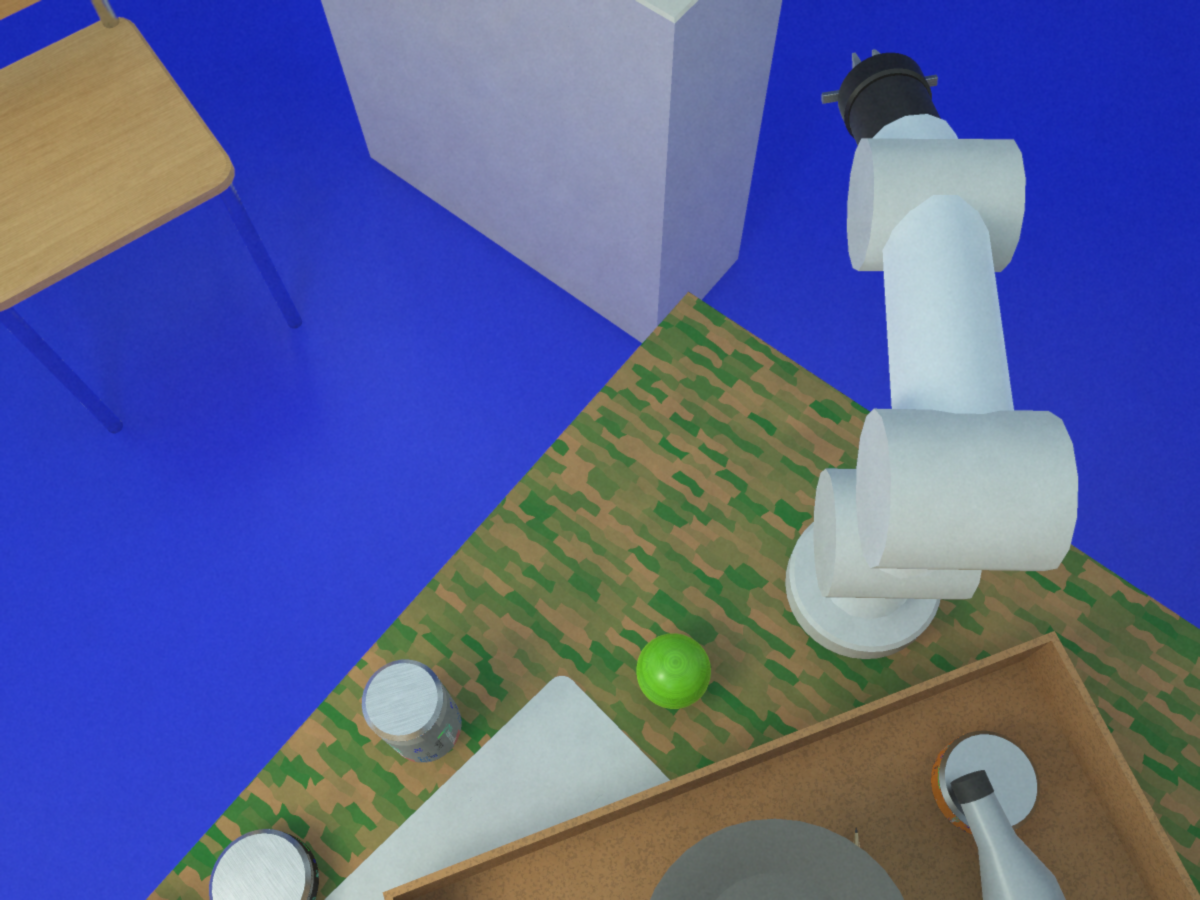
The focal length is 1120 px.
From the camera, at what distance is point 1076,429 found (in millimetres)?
2040

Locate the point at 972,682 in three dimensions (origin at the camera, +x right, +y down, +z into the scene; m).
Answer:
(0.338, 0.211, 1.016)

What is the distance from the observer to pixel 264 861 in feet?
3.062

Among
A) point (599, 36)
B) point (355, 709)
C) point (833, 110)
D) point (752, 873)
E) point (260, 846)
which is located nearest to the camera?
point (752, 873)

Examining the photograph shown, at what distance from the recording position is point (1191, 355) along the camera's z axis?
82.59 inches

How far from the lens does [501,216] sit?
6.922 feet

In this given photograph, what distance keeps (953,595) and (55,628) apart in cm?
160.2

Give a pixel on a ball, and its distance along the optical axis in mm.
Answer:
(673,671), 964 mm

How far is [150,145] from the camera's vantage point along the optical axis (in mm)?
1761

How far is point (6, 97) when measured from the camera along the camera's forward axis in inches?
71.08

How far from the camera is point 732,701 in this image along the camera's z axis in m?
1.018

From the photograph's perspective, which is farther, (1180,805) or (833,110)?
(833,110)

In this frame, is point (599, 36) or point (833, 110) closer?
point (599, 36)

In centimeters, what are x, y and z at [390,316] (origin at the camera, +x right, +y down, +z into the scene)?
(-40.5, -25.8, 216.1)

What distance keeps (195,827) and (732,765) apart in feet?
3.920

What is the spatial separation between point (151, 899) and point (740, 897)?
1.648ft

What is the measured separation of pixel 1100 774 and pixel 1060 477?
395 mm

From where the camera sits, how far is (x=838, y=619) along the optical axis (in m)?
1.011
